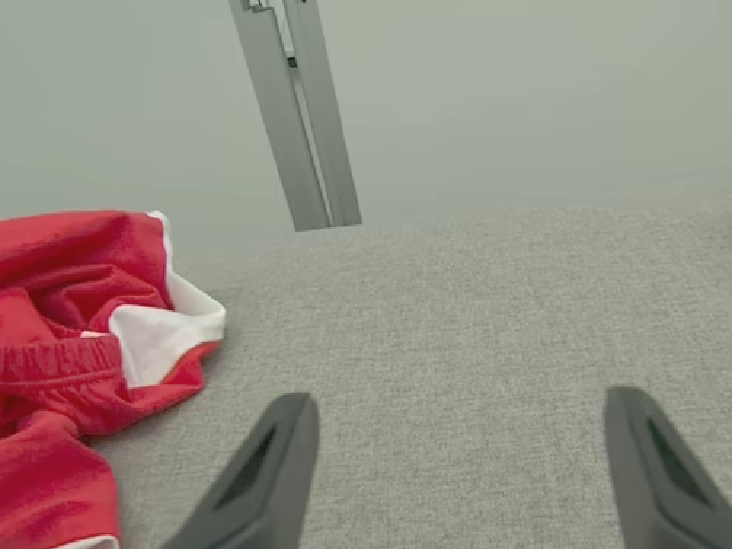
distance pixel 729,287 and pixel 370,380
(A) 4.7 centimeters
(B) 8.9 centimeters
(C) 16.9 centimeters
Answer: C
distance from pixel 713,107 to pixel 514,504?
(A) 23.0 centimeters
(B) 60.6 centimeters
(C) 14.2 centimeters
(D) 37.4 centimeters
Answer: B
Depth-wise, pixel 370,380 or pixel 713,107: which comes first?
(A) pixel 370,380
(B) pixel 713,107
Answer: A
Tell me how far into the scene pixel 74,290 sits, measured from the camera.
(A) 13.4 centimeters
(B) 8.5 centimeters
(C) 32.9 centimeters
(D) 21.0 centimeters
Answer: C
